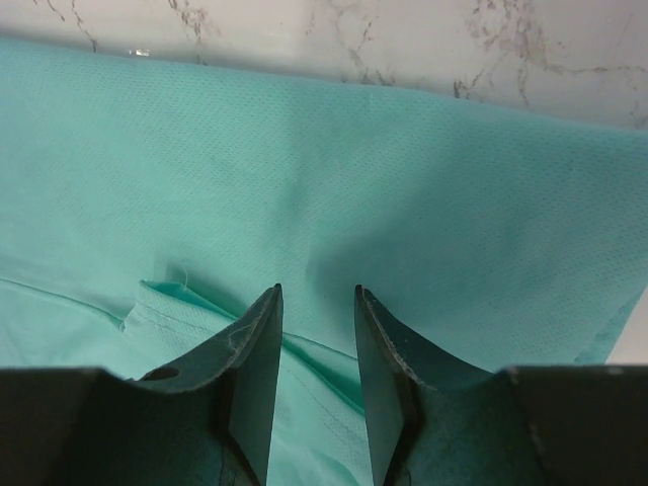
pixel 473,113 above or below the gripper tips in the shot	above
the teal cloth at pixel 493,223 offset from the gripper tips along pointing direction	11 millimetres
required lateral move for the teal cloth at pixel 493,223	right
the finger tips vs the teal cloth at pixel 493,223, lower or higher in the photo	lower
